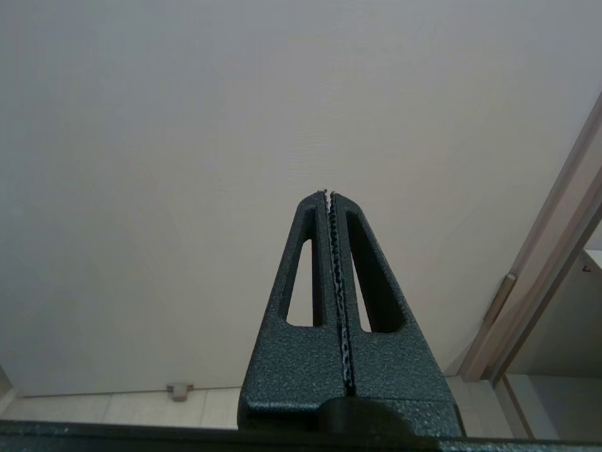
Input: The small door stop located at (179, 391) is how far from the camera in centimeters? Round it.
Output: about 81 cm
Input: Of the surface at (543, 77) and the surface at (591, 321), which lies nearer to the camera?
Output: the surface at (543, 77)
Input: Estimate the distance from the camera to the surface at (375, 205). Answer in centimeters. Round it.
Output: about 60 cm
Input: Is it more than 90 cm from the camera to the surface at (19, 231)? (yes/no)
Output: no
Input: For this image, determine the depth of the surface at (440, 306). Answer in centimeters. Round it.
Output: about 76 cm
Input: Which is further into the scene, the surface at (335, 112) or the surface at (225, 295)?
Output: the surface at (225, 295)
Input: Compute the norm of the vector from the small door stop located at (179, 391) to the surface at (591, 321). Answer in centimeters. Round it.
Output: about 82 cm
